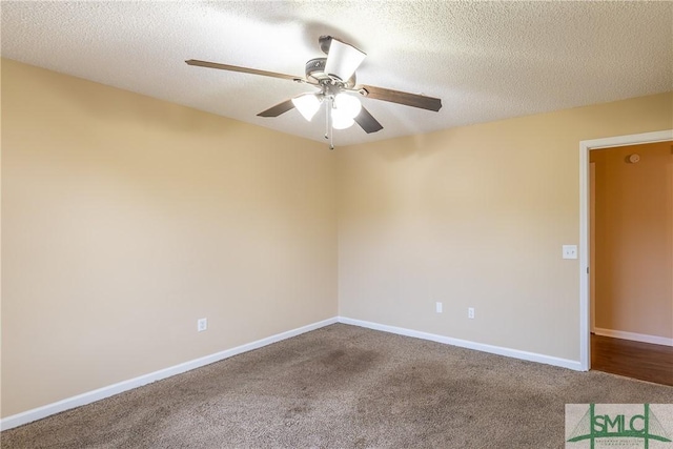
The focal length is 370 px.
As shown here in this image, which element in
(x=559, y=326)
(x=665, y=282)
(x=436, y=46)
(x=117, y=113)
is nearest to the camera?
(x=436, y=46)

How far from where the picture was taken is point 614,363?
3.40 metres

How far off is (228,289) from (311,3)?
267 cm

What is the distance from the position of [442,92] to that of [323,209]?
2.25m

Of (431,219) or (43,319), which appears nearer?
(43,319)

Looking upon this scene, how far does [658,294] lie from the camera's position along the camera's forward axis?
396cm

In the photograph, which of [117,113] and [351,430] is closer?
[351,430]

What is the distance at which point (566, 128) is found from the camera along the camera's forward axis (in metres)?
3.28

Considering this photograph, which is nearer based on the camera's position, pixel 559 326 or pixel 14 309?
pixel 14 309

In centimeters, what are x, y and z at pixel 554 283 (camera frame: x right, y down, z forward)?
(200, 54, 335)

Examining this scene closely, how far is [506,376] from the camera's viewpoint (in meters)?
3.06

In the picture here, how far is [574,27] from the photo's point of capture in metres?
1.93

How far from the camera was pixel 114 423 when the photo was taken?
237cm

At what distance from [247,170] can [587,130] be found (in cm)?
316

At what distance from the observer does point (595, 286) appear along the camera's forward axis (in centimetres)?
439

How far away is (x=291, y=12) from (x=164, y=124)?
1779mm

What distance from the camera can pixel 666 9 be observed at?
1768mm

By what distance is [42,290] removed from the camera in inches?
96.0

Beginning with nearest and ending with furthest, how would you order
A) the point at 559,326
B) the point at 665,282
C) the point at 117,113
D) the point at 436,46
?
the point at 436,46 → the point at 117,113 → the point at 559,326 → the point at 665,282

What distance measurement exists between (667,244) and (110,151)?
542 centimetres

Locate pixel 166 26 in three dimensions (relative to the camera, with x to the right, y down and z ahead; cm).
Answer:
(-90, -104, 193)

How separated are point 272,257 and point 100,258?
66.3 inches

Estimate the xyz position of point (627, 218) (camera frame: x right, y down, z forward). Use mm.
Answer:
(3305, -72, 4160)
